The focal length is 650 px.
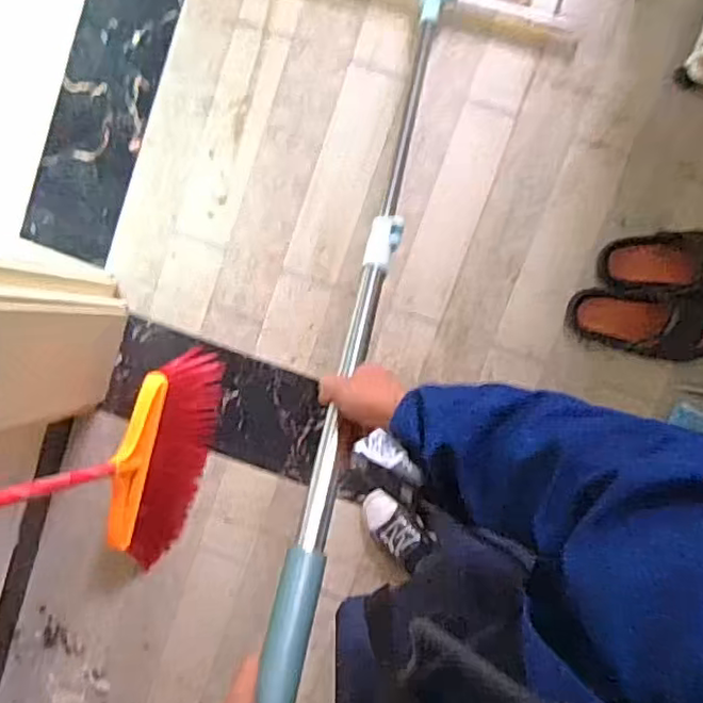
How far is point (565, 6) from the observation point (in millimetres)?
1121

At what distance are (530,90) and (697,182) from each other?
1.028 feet

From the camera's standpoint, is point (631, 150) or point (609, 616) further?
point (631, 150)

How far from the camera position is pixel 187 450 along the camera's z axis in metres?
1.155

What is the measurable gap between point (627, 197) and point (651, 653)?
1038 millimetres

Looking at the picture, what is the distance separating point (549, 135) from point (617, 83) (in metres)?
0.123

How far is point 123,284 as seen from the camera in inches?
45.06

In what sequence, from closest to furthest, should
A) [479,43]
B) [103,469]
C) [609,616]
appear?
[609,616] → [103,469] → [479,43]

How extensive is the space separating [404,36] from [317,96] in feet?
0.542

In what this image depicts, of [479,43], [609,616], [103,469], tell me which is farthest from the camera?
[479,43]

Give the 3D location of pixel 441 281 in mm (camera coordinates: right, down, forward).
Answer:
(153, -117, 1147)

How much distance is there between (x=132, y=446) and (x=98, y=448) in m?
0.156

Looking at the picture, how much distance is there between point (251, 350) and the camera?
1145mm

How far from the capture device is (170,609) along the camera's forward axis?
3.881ft

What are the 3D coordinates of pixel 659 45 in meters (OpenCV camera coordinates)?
(0.474, -0.469, 1.083)

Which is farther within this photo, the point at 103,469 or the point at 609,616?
the point at 103,469

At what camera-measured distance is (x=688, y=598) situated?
0.831 ft

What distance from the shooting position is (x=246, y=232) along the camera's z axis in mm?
1141

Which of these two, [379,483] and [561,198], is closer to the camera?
[379,483]

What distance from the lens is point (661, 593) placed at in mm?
258

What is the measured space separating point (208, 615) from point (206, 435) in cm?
34.9

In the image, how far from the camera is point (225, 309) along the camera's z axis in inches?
45.34

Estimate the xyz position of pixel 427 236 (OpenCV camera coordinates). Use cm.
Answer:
(12.8, -19.3, 114.6)
